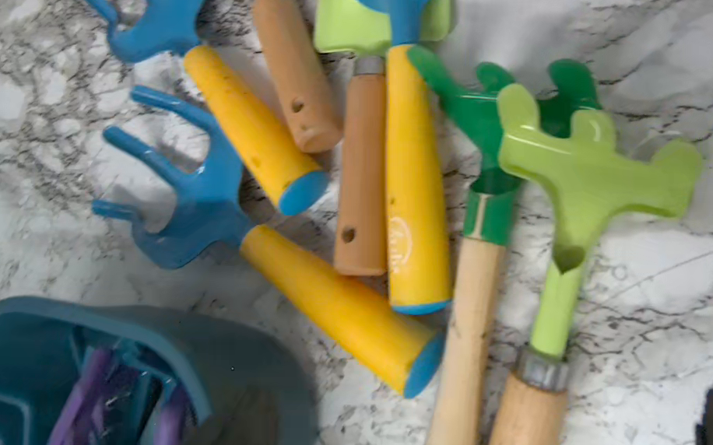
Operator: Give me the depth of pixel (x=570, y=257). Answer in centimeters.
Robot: It's 18.8 cm away.
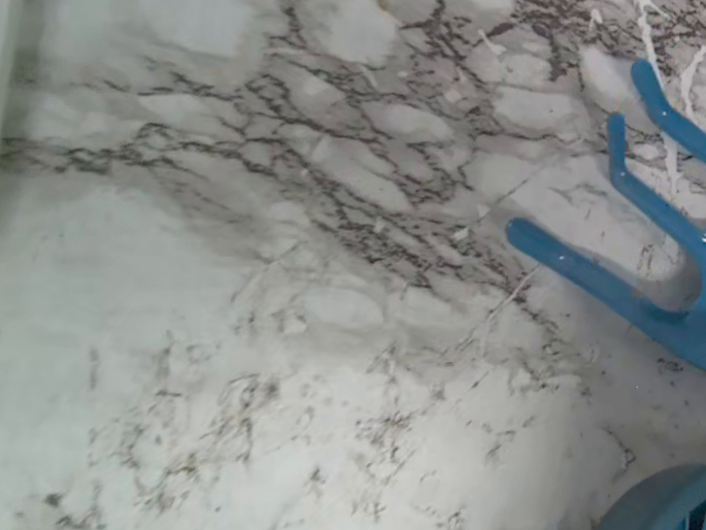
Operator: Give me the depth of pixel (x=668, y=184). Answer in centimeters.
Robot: It's 21.7 cm away.
